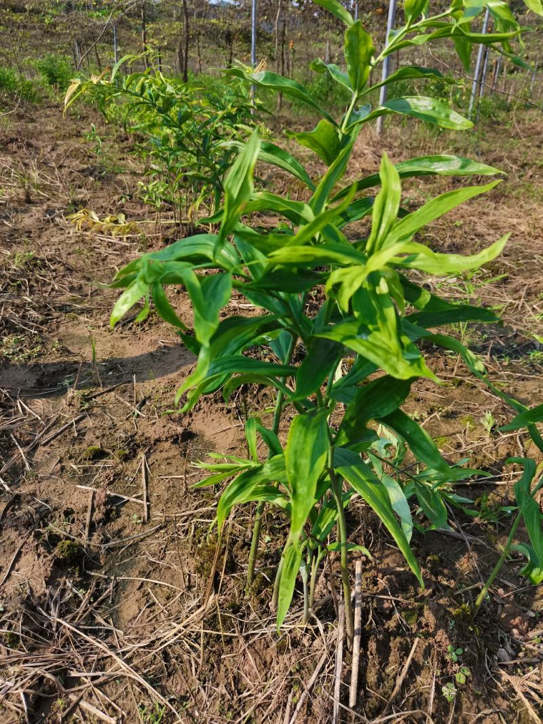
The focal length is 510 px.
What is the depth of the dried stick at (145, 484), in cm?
199.0
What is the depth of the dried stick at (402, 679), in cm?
140.3
